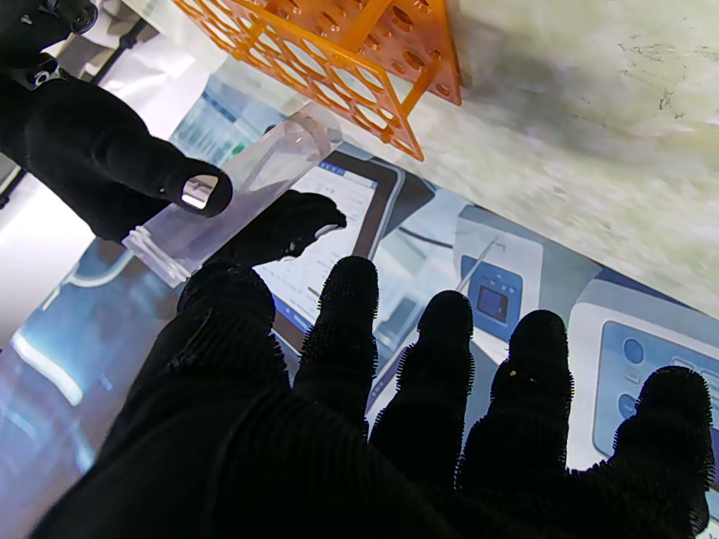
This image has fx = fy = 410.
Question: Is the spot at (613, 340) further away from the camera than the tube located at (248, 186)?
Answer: Yes.

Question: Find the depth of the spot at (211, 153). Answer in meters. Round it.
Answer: 1.02

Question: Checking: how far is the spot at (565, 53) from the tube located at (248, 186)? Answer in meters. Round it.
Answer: 0.16

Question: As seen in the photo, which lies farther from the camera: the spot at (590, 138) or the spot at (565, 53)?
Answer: spot at (590, 138)

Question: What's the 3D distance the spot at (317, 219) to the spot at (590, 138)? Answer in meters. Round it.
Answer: 0.16

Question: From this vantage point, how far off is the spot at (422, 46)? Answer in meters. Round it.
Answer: 0.24

